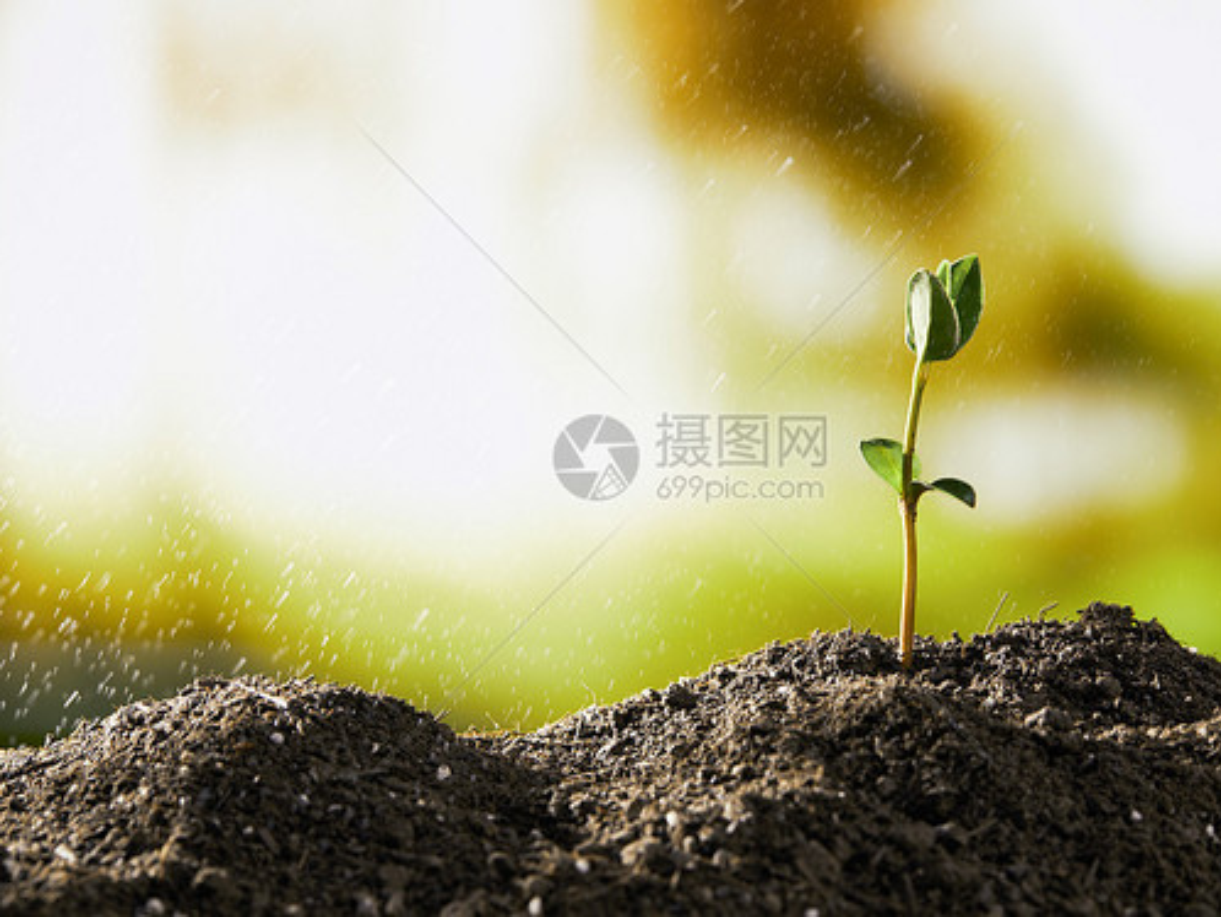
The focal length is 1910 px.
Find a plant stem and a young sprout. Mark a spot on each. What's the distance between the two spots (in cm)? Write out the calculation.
Plant stem: pixel (910, 516), depth: about 48.2 cm
Young sprout: pixel (930, 344), depth: about 47.8 cm
Difference in the image plane: about 4.3 cm
Depth difference = 48.2 - 47.8 = 0.4 cm
Total distance = sqrt(difference in the image plane^2 + depth difference^2) = sqrt(4.3^2 + 0.4^2) = 4.3 cm
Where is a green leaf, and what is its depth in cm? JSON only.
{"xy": [964, 295], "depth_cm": 49.6}
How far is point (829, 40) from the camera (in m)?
0.644
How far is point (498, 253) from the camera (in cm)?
64.6
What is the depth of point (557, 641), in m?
0.648
